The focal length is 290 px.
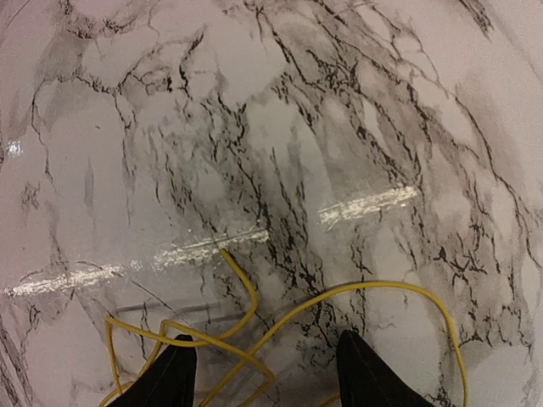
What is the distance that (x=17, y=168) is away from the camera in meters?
0.12

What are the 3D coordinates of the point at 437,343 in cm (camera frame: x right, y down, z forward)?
(6.7, 5.5, 9.1)

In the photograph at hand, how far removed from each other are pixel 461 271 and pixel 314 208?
0.209ft

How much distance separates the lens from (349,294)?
9.6 centimetres

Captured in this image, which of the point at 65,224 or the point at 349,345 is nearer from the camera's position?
the point at 349,345

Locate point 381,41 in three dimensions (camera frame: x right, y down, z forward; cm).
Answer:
(4.8, -6.5, 10.0)

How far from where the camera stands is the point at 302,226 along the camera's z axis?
0.10 meters

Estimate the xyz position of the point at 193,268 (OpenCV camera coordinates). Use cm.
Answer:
(-2.5, 2.4, 10.2)

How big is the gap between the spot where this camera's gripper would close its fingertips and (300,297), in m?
0.02

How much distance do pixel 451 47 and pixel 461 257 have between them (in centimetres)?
8.8

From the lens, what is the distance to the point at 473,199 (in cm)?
9.3

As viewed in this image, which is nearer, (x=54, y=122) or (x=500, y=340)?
(x=500, y=340)

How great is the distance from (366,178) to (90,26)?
153 mm

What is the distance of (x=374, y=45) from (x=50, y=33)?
17.4 centimetres

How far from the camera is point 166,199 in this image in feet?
0.34

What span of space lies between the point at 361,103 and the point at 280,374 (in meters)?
0.10

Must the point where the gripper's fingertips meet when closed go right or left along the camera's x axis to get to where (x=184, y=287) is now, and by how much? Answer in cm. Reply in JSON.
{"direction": "left", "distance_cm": 3.0}

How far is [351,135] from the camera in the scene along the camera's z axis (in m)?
0.10

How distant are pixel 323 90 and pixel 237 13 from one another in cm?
5.2

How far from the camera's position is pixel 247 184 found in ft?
0.34

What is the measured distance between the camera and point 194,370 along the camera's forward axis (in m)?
0.09

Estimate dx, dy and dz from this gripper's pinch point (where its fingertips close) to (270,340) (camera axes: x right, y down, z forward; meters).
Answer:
(0.001, -0.002, 0.004)

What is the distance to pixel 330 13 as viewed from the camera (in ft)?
0.34

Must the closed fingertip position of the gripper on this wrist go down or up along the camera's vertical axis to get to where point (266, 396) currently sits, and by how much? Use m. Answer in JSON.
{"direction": "down", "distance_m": 0.024}
